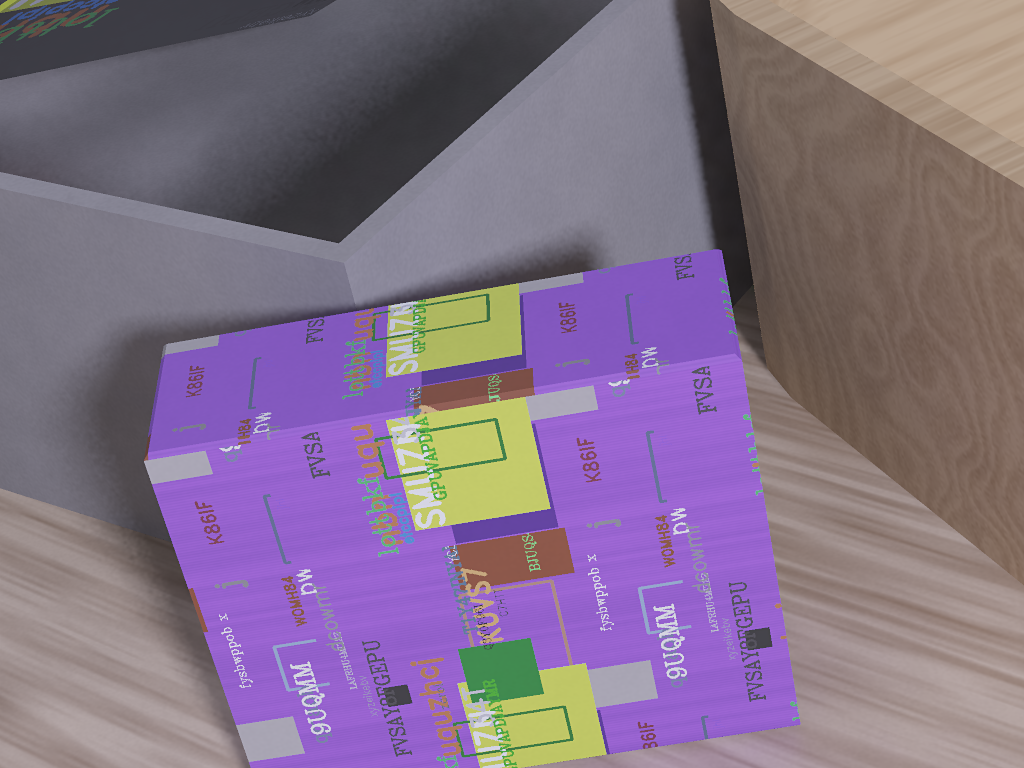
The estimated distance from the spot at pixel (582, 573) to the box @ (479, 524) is 0.018 meters.
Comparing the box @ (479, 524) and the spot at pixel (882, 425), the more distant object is the spot at pixel (882, 425).
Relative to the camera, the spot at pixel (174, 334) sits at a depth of 0.398 meters.
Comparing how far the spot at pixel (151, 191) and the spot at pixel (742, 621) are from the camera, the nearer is the spot at pixel (742, 621).
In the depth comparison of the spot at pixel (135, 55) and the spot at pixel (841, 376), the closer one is the spot at pixel (841, 376).
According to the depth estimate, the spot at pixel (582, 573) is 0.349 meters from the camera.
